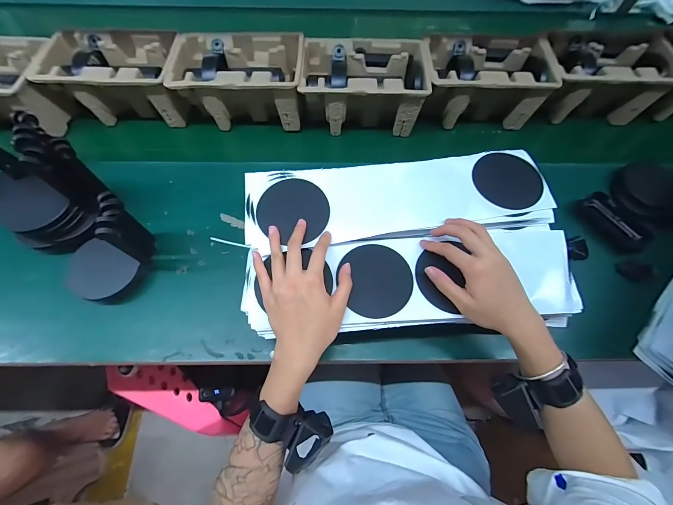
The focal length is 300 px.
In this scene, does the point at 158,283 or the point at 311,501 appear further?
the point at 158,283

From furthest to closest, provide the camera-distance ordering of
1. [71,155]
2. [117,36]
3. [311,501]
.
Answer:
[117,36], [71,155], [311,501]

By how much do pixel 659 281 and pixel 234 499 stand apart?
2.253ft

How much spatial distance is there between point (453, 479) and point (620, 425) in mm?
645

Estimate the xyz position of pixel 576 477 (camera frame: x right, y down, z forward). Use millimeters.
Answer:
(255, 240, 321)

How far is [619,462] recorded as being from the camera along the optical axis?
0.344 metres

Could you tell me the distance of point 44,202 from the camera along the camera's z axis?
433 millimetres

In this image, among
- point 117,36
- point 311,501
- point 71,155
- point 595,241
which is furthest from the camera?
point 117,36

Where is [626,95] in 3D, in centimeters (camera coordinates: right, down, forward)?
(56.3, -30.3, 58.4)

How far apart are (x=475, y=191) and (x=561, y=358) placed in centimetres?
22.8

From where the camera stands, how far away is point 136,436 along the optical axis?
99.0cm

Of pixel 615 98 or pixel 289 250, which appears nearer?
pixel 289 250

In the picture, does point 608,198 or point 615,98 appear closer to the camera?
point 608,198

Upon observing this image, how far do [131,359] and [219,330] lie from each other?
4.69 inches

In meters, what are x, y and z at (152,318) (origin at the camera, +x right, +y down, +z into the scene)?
(-0.266, 0.096, 0.436)

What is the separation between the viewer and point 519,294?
1.132ft

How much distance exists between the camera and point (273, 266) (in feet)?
1.170

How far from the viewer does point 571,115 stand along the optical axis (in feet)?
2.174

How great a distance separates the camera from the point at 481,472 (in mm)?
490

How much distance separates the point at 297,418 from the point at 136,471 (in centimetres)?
99.8

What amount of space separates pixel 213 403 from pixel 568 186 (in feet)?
2.746

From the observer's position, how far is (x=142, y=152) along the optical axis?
0.629 m

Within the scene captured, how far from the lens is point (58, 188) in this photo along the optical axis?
1.355ft
